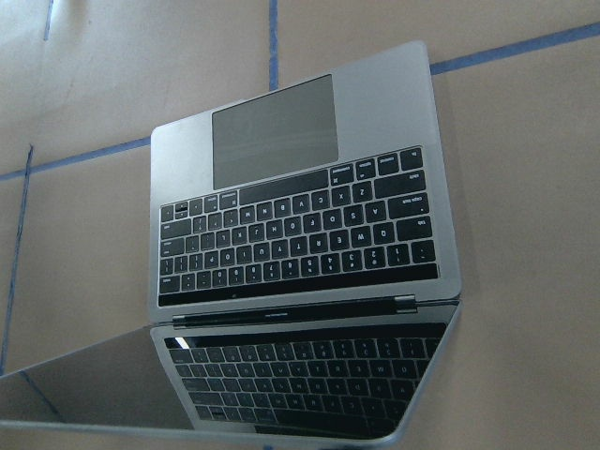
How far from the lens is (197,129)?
1.513 ft

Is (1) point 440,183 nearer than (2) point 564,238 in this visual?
No

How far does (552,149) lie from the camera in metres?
0.309

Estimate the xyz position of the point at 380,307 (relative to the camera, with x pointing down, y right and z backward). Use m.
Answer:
(0.064, 0.061, -0.335)

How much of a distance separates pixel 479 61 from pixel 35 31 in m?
0.663

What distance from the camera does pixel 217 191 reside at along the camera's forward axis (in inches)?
17.00

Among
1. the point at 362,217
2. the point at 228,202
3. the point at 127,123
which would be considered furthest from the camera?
the point at 127,123

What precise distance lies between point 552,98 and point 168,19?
435 mm

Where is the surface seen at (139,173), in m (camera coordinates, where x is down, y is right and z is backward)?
(-0.057, -0.187, -0.501)

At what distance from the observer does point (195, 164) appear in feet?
1.486

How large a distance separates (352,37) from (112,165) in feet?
1.041

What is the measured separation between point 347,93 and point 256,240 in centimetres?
15.6

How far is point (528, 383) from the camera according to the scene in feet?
0.947

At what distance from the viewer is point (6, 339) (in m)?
0.558

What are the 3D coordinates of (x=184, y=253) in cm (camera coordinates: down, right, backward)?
(3.0, -11.8, -43.7)

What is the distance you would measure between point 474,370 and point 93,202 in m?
0.456

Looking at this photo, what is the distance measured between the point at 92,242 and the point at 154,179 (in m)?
0.119

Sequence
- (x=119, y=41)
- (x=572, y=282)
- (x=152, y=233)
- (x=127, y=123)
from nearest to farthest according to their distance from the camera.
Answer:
(x=572, y=282), (x=152, y=233), (x=127, y=123), (x=119, y=41)

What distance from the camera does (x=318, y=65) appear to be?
41.5 centimetres

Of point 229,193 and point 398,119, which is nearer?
point 398,119

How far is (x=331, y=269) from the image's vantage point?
0.359 meters

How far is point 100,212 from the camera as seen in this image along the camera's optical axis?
51.8 centimetres

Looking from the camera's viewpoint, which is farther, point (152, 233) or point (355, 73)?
point (152, 233)
